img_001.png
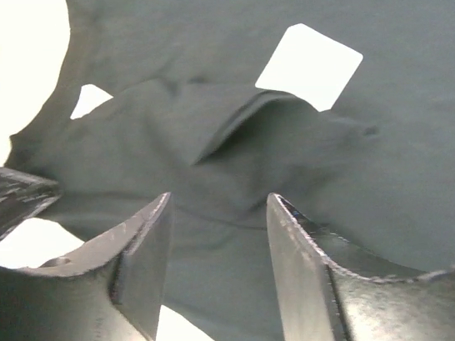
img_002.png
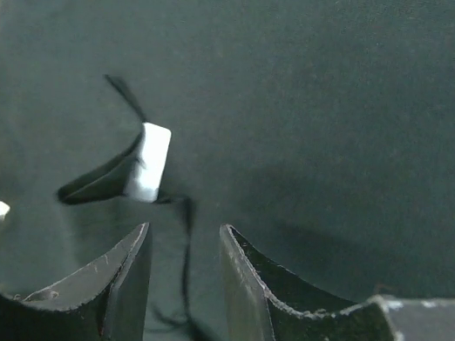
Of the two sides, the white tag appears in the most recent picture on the left.
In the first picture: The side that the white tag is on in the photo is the right.
